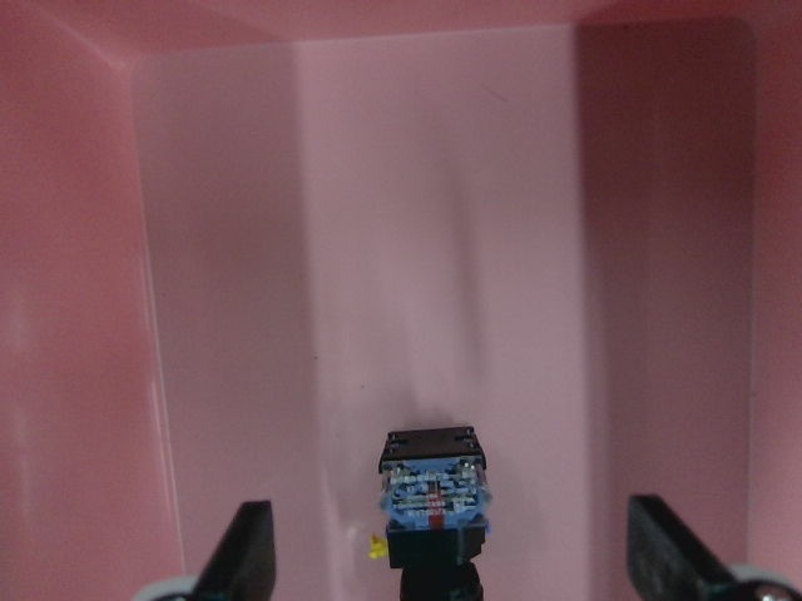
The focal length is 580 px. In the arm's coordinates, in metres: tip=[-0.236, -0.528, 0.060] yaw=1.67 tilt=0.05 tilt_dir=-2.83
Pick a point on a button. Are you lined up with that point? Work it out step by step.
Button: pixel (432, 502)
Going straight down, the gripper lands at: (442, 477)
Gap right in the image ≈ -0.004 m
Gap up in the image ≈ -0.008 m
Image right, in the arm's axes = (cos(yaw), sin(yaw)) = (cos(1.67), sin(1.67)) = (-0.099, 0.995)
Image up, in the arm's axes = (-sin(yaw), cos(yaw)) = (-0.995, -0.099)
Move = gap right × image right + gap up × image up = -0.004 × (-0.099, 0.995) + (-0.008) × (-0.995, -0.099) = (0.008, -0.003) m
New position = tip + move = (-0.236, -0.528) + (0.008, -0.003) = (-0.228, -0.531) m
Length of the move = √(0.008² + (-0.003)²) = 0.009 m
Lined up (within 0.02 m)? 0.009 < 0.02, so yes
